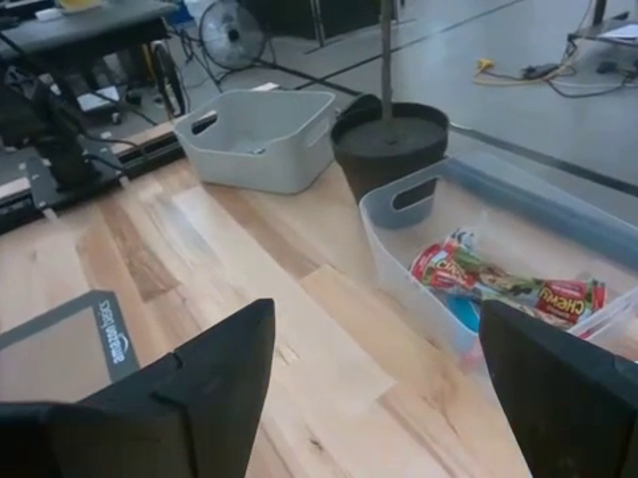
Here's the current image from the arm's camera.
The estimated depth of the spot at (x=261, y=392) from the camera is 0.09m.
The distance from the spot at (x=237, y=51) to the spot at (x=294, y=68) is 0.53m.
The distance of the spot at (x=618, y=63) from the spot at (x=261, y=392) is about 3.53m.
